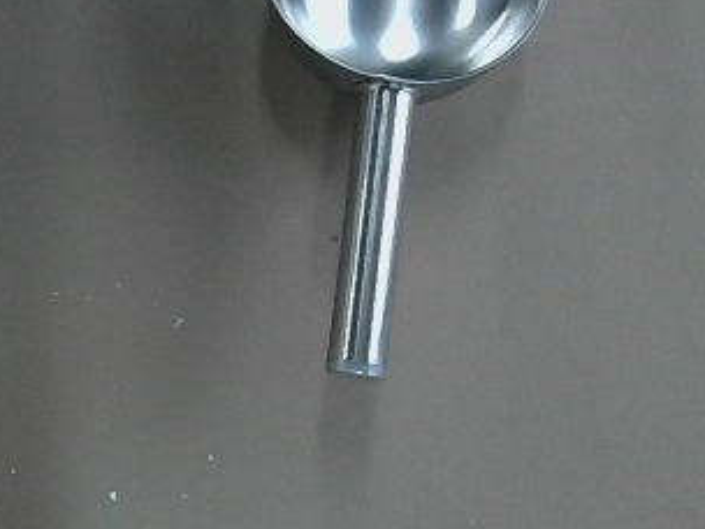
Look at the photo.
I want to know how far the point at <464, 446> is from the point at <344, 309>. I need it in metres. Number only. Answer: 0.086
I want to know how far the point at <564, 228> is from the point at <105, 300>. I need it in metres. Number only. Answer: 0.168
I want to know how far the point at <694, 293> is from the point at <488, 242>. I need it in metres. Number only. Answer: 0.077
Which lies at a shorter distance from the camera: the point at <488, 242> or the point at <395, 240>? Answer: point at <395, 240>
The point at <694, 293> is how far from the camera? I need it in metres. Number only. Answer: 0.408
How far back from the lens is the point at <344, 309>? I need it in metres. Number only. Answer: 0.338
